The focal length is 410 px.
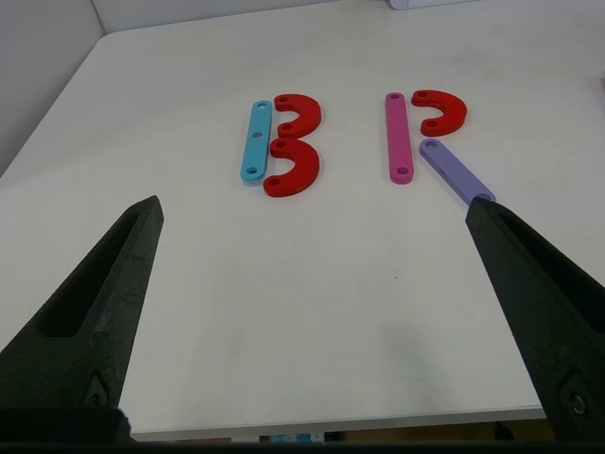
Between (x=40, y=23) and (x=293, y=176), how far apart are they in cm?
40.4

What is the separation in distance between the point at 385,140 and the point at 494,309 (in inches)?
7.01

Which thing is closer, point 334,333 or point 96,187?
point 334,333

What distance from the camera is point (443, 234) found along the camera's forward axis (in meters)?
0.283

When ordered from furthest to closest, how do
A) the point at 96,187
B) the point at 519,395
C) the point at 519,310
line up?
the point at 96,187 > the point at 519,395 > the point at 519,310

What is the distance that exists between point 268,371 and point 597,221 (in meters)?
0.238

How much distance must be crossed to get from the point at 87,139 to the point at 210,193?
0.183m

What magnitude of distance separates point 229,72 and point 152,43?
0.176 m

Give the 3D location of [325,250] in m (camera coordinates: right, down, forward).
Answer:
(0.016, 0.016, 0.284)

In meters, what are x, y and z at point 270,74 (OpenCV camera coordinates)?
(-0.038, -0.179, 0.473)

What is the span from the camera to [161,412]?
0.715 feet

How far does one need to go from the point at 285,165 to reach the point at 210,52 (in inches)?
11.05

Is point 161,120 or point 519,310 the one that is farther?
point 161,120

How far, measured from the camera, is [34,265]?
0.984 ft

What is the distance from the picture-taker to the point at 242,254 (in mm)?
288

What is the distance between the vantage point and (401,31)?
51.8 centimetres

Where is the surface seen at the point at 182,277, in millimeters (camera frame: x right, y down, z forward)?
(-84, 35, 279)

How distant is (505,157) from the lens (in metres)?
0.331

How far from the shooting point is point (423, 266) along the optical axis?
26.7 cm

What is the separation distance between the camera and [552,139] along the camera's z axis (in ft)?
1.115

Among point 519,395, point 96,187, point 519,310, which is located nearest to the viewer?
point 519,310

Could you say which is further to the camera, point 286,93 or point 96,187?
point 286,93

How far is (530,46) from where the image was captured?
0.453 meters
